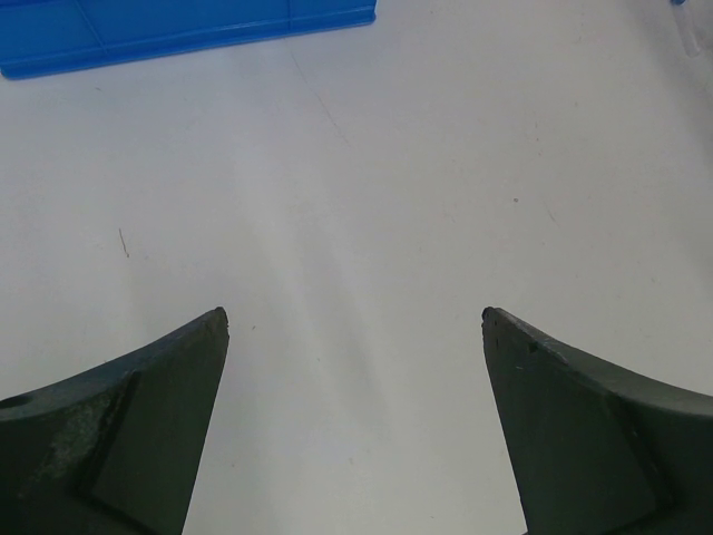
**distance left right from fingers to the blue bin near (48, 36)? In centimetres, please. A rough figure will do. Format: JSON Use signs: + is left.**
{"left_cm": 24}

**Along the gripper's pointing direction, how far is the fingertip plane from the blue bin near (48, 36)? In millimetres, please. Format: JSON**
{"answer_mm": 281}

